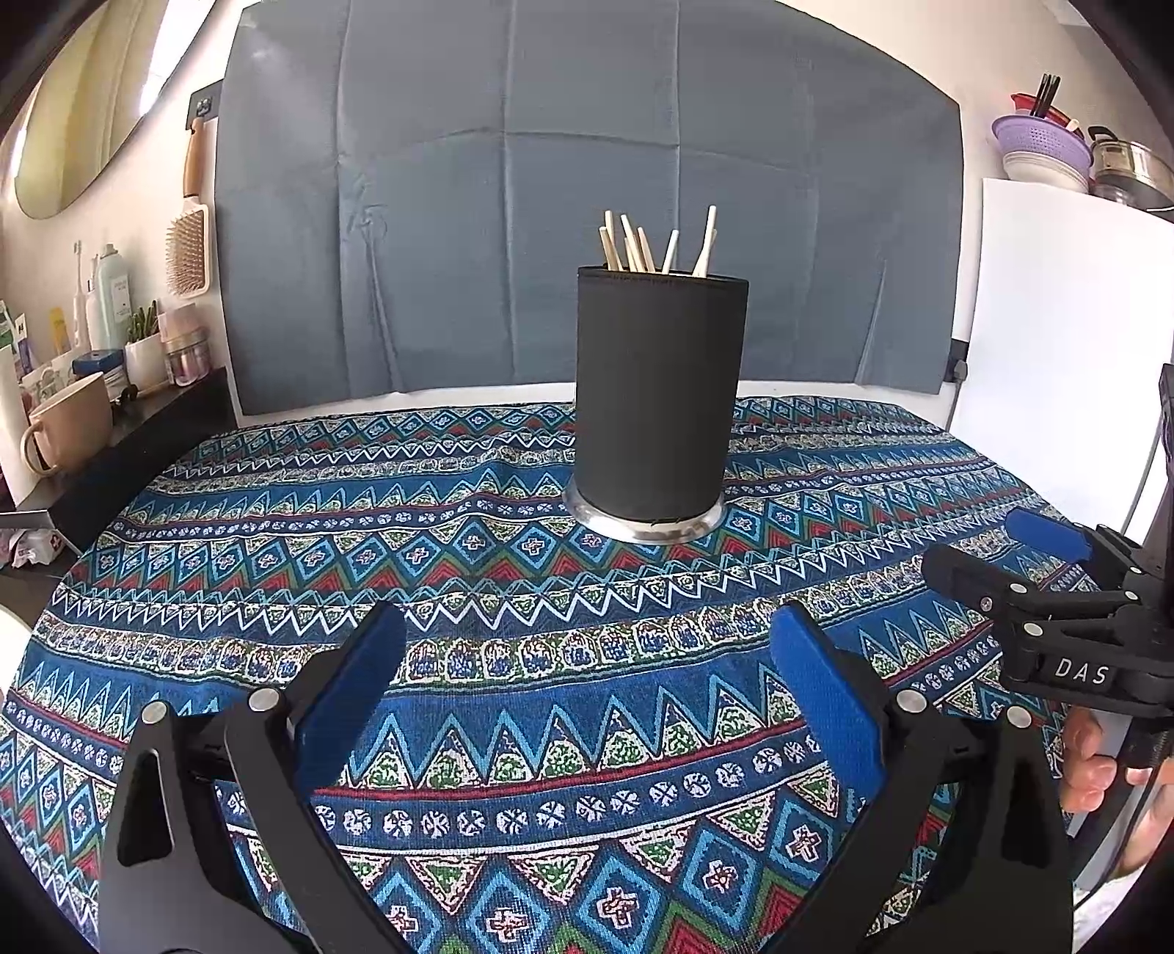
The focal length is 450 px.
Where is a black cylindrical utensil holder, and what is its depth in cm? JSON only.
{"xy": [658, 359], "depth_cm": 23.7}
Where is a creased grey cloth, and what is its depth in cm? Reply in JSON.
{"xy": [422, 166], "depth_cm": 39.2}
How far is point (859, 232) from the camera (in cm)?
50.5
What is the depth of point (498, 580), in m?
0.25
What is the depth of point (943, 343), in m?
0.62
